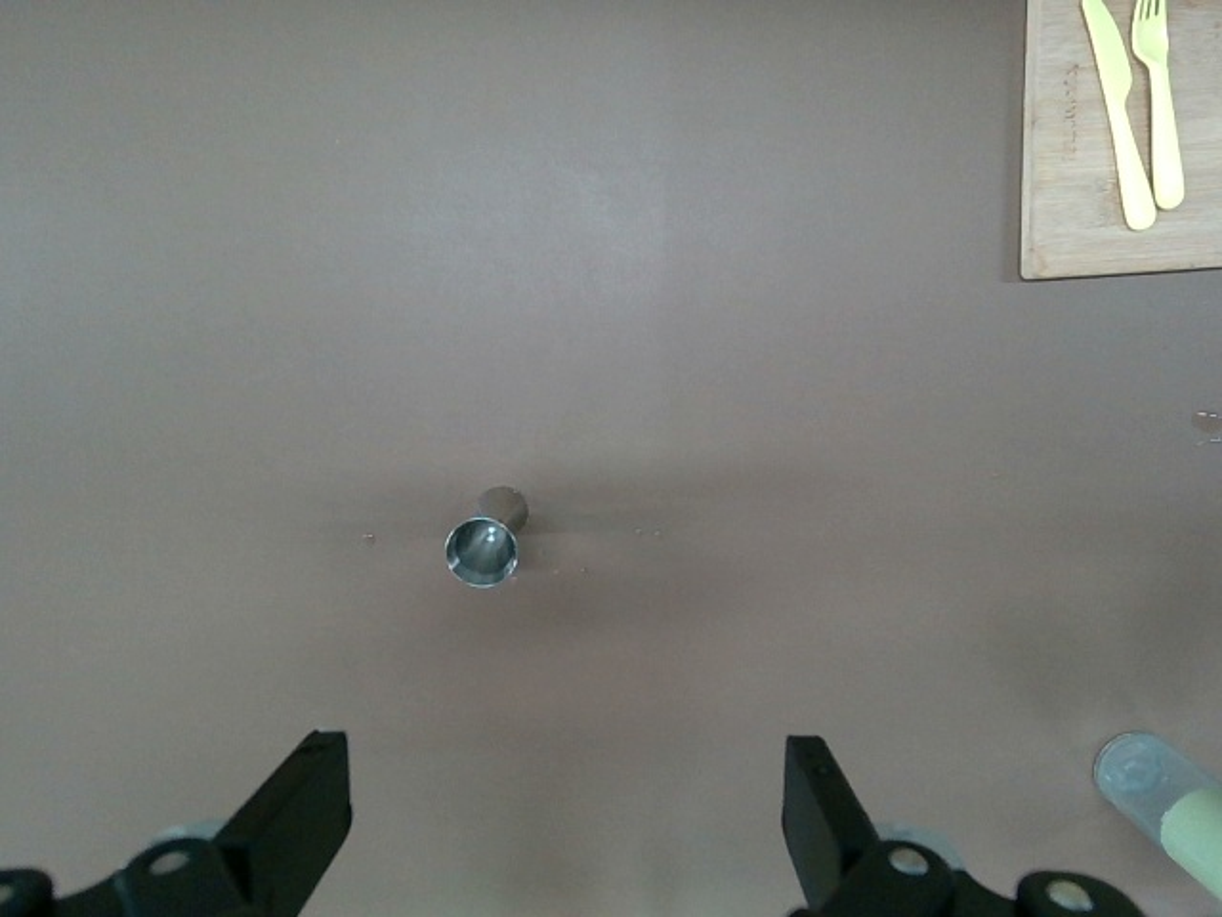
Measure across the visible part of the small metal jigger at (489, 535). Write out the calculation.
Real span ≈ 4.1 cm
Edges: (470, 520), (516, 557)
Span in pixels = sqrt((516 - 470)^2 + (557 - 520)^2) = 59 px
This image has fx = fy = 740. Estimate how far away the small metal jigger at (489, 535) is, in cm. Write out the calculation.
Distance from the camera = focal length * real span / span in pixels = 740 * 4.1 / 59 = 51.4 cm
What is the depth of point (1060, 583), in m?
0.630
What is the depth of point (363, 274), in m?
0.557
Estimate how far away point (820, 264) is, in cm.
57.1
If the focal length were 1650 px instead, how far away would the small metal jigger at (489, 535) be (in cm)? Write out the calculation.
Distance from the camera = focal length * real span / span in pixels = 1650 * 4.1 / 59 = 114.7 cm
